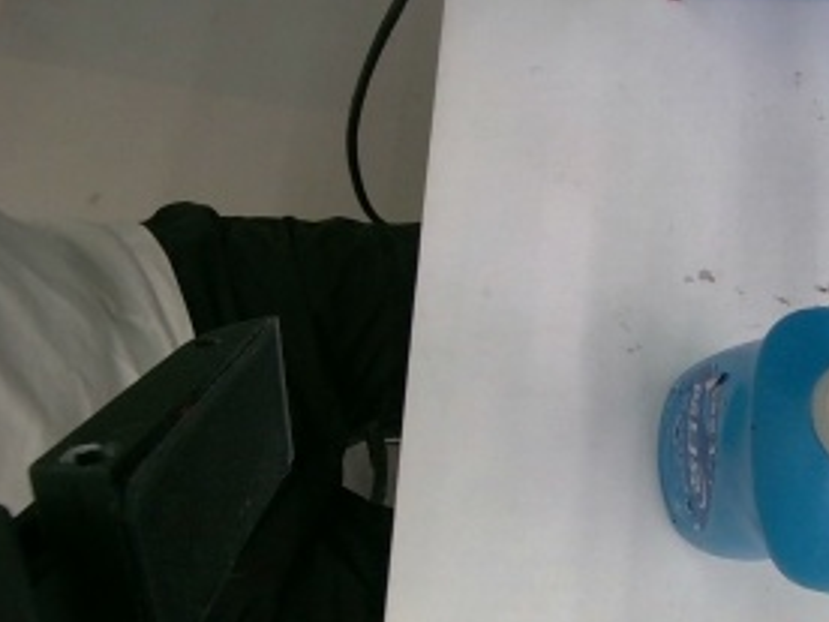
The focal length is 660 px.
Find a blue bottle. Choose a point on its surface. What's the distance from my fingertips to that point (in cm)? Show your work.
Where the fingertips would meet: at (561, 346), depth ≈ 11.2 cm
Blue bottle: at (764, 500), depth ≈ 18.8 cm
Forward = object depth − fingertip depth = 18.8 − 11.2 = 7.6 cm
Right of the fingertips ≈ 6.5 cm
Down from the fingertips ≈ 4.9 cm
Total distance = √(forward² + right² + down²) = √(7.6² + 6.5² + 4.9²) = 11.1 cm
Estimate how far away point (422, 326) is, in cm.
36.5
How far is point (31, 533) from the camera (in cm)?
6.0
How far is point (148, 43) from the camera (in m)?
1.18
